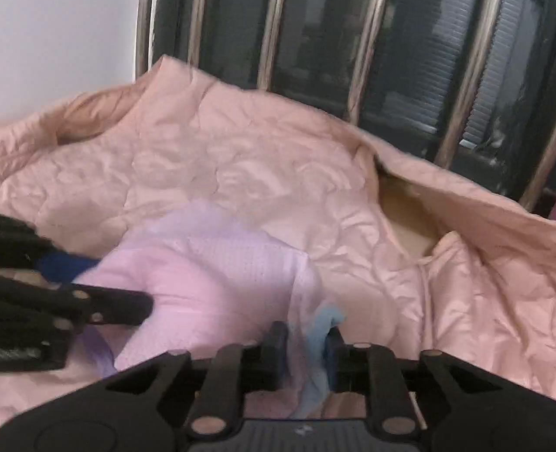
How far from the camera would you say the spot at pixel (465, 71) is?
1: 505 millimetres
2: 303 millimetres
=> 2
Where along the depth axis is the spot at pixel (283, 208), counting from the camera?
1: 431 millimetres
2: 279 millimetres
=> 2
Quick one: how much further out is the spot at pixel (101, 58) than the spot at pixel (126, 154)?
1: 107 millimetres
2: 204 millimetres
=> 2
Which one's nearer, the spot at pixel (193, 283) or the spot at pixel (355, 9)?
1: the spot at pixel (355, 9)
2: the spot at pixel (193, 283)
=> 2
If you stretched a string from the spot at pixel (126, 154) straight to the spot at pixel (283, 208), how long would it be?
1: 96 millimetres
2: 202 millimetres
=> 2
Distance between the spot at pixel (419, 371) and the spot at pixel (355, 9) please
1: 448 millimetres
2: 256 millimetres
3: 782 millimetres
=> 1
Quick one: depth of the spot at pixel (419, 371)?
1: 78 millimetres
2: 29 millimetres
3: 18 millimetres
4: 48 millimetres
=> 1
How far do you reckon the spot at pixel (465, 71) is from the spot at pixel (101, 58)?
1: 659 millimetres
2: 2724 millimetres
3: 1697 millimetres
4: 1057 millimetres
=> 1
